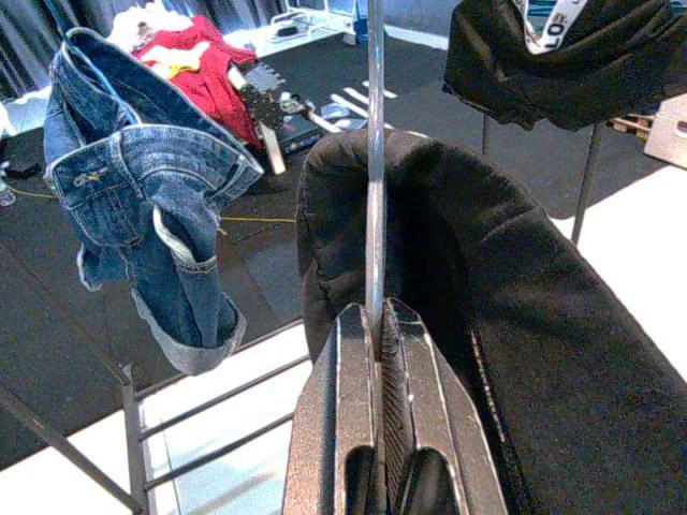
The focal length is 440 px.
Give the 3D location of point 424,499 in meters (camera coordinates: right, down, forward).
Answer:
(0.012, 0.037, 0.066)

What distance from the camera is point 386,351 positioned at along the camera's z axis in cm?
8.9

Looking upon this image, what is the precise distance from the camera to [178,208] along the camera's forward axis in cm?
36.8

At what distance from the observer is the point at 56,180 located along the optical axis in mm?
361

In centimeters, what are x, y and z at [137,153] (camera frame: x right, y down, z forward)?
(-17.1, -8.4, 35.6)

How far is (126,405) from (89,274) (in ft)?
2.00

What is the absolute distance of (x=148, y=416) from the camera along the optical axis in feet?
3.23

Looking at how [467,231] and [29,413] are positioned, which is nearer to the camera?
[467,231]

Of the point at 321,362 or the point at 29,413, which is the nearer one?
the point at 321,362

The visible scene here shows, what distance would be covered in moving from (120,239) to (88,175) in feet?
0.22

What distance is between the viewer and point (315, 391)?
75mm

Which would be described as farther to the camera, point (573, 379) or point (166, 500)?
point (166, 500)

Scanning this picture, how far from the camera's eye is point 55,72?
1.296 ft

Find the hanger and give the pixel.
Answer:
(375, 161)

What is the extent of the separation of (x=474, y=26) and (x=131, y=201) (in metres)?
0.57

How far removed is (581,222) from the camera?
2.901 ft

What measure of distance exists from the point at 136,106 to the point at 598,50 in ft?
1.92

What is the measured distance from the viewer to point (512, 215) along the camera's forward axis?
10.8cm
